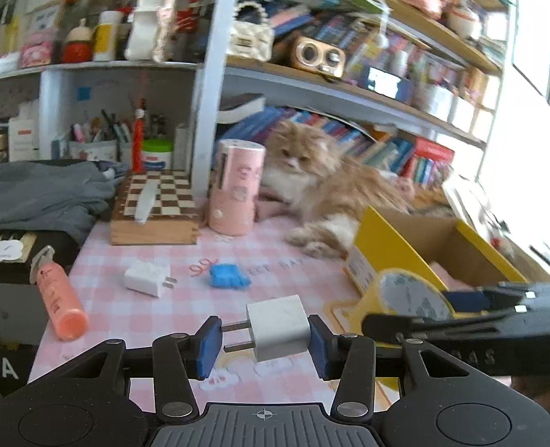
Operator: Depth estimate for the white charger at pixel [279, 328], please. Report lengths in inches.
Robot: Roughly 5.0 inches from the viewpoint.
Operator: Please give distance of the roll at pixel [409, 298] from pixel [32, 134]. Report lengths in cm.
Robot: Best guess: 84.8 centimetres.
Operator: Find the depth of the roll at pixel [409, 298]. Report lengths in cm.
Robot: The roll at pixel [409, 298] sits about 22.1 centimetres away.
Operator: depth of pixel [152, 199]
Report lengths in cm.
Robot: It's about 48.5 centimetres away.
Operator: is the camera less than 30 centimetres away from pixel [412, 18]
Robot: No.
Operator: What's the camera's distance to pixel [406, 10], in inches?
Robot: Estimated at 23.8 inches.
